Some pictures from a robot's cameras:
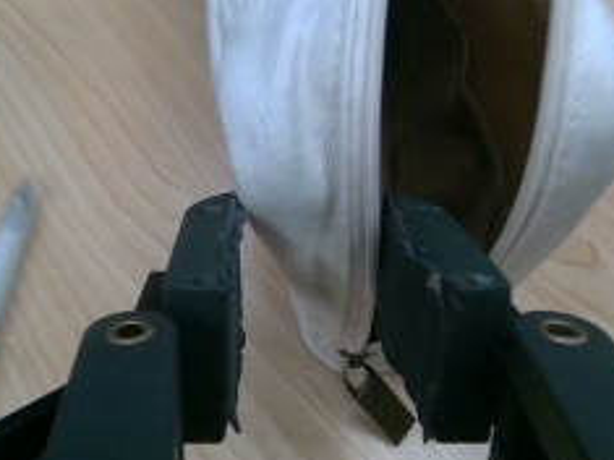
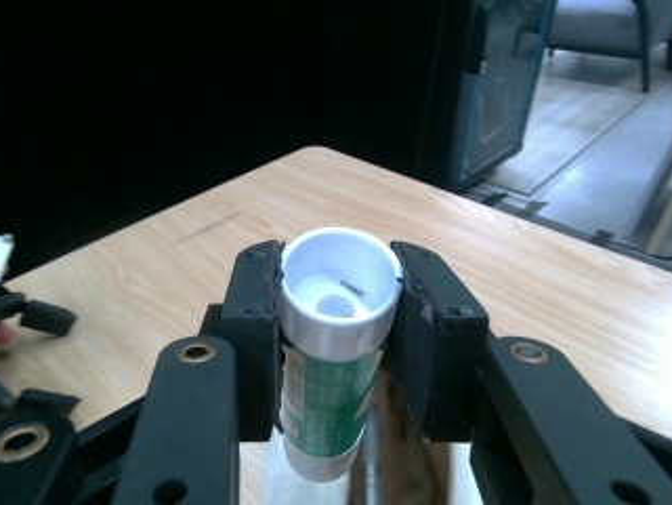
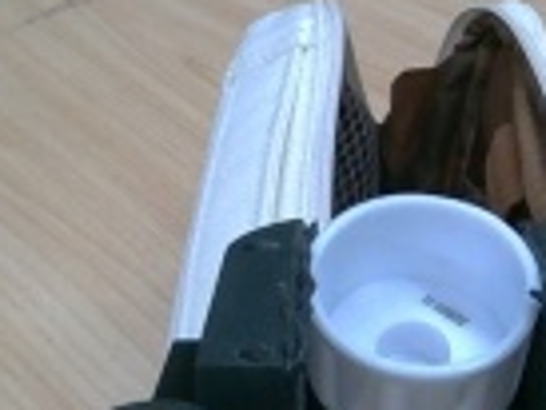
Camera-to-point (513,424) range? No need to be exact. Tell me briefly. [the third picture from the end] Looks like 7 cm.
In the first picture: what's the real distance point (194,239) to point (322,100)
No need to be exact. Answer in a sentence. The distance is about 3 cm.
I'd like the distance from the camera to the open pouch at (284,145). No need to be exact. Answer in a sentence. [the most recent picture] I'd estimate 19 cm.
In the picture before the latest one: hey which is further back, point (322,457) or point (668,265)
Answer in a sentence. Point (668,265), it's more distant.
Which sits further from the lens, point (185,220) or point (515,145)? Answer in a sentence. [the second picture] Point (515,145) is the more distant one.
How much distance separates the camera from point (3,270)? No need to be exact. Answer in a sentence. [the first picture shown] It's roughly 19 cm from the lens.
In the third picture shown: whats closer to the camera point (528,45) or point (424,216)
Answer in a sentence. Point (424,216) is closer to the camera.
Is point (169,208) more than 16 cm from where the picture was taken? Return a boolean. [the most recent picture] true
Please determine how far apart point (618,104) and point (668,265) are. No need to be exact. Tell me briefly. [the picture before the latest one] approx 156 cm
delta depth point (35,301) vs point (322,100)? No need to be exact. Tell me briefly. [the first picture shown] 9 cm.
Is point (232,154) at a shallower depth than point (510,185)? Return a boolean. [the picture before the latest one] true
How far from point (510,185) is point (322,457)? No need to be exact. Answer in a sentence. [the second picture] They're about 195 cm apart.
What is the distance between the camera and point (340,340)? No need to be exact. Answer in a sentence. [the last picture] The depth is 9 cm.
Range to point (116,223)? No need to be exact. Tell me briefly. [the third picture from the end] 20 cm or so.
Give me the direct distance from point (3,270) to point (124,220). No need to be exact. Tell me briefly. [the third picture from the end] Roughly 4 cm.
